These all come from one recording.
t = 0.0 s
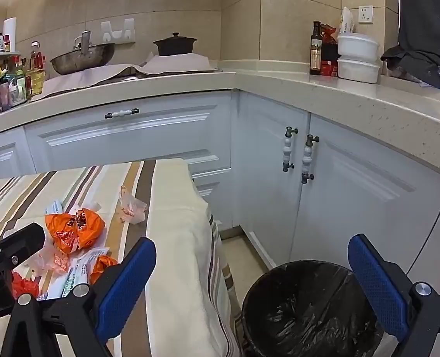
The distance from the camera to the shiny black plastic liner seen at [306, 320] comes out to 420 millimeters.
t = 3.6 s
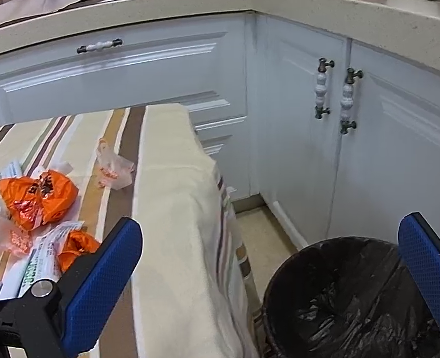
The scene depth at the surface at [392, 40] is 331 millimeters.
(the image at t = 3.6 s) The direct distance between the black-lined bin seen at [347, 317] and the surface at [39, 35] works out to 866 millimeters.
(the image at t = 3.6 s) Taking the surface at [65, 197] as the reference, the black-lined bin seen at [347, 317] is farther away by 155 millimeters.
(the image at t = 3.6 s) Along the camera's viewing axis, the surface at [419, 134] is 369 millimeters out.
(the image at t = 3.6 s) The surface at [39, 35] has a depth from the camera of 621 millimeters.
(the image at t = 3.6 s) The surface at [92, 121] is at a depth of 510 millimeters.
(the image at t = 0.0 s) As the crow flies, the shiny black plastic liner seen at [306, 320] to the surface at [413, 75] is 844 millimeters.
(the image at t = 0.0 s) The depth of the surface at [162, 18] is 1051 millimeters.
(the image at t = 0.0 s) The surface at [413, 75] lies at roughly 567 millimeters from the camera.
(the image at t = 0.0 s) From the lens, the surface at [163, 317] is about 203 millimeters away.
